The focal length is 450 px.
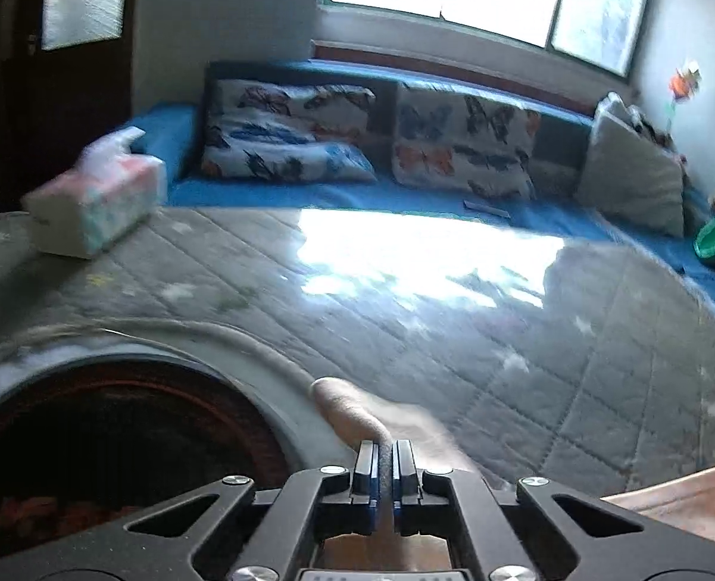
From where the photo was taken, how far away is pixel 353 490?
10.7cm

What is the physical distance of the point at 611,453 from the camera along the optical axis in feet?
0.749

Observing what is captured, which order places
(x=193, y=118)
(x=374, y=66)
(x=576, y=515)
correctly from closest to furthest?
1. (x=576, y=515)
2. (x=193, y=118)
3. (x=374, y=66)

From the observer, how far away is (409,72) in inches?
73.88

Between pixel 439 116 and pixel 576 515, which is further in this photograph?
pixel 439 116

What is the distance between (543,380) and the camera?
28.0 centimetres

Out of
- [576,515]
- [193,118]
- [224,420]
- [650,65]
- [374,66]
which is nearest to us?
[576,515]

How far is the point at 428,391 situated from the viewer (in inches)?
10.21

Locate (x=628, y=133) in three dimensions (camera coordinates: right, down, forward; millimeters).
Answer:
(1246, -786, 1705)

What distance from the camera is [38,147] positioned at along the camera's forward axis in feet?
5.764

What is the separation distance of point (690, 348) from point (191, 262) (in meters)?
0.472

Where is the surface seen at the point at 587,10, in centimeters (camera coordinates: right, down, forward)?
(143.4, -189.5, 216.7)

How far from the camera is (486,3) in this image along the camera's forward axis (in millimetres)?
2180

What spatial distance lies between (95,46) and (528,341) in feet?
7.387

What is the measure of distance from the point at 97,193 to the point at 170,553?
34.9 centimetres

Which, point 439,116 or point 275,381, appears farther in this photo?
point 439,116

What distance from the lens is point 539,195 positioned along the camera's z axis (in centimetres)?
175.2

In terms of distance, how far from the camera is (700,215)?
1.654 meters

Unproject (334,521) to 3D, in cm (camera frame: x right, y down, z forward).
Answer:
(-0.6, 5.5, 9.6)

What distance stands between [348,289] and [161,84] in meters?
1.769

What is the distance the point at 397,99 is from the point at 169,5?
1.061 meters

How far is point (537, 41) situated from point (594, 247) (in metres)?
2.501

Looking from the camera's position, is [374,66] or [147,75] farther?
[374,66]
